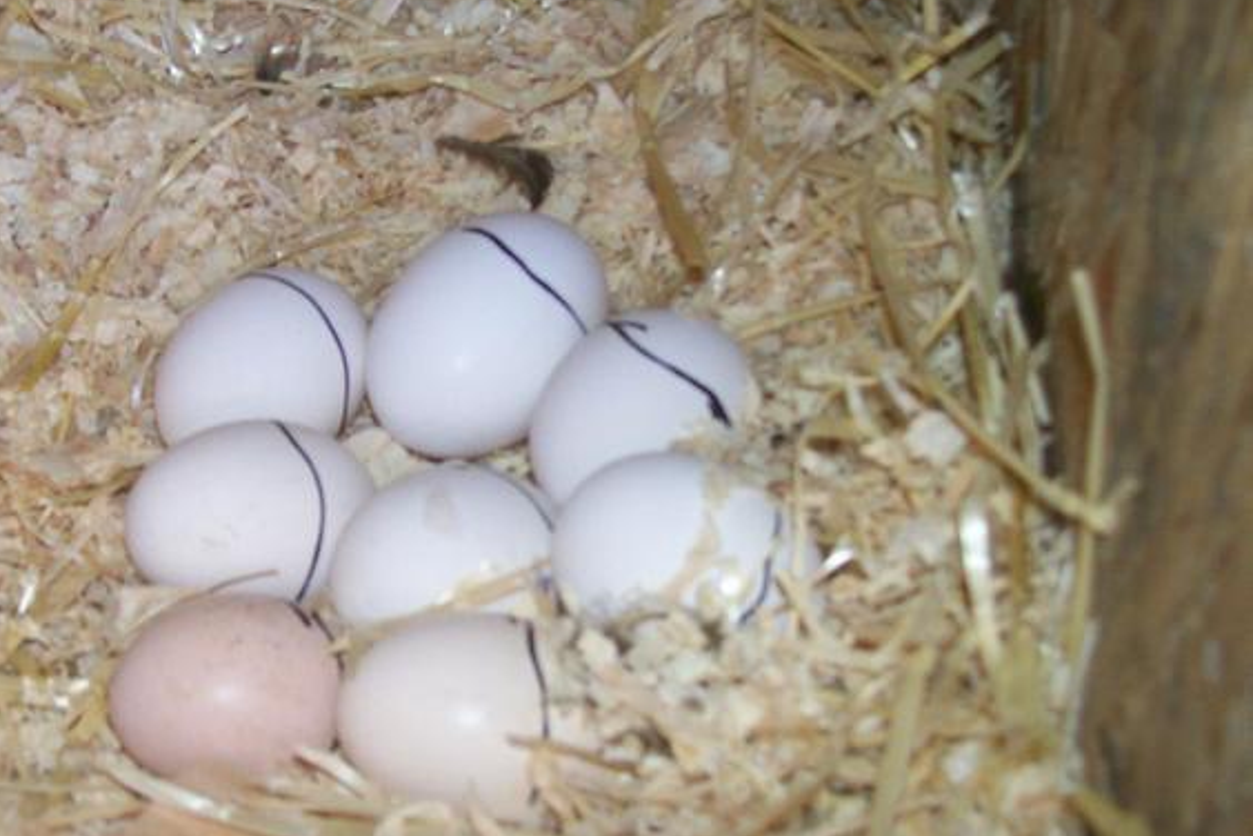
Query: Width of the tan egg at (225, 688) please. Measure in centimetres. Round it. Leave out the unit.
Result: 4
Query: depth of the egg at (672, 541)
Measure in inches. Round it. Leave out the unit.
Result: 22
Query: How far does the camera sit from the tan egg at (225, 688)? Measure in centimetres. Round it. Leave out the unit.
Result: 57
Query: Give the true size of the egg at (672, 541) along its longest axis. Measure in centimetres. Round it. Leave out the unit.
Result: 6
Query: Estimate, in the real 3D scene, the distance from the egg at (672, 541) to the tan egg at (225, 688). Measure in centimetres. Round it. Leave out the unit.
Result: 10
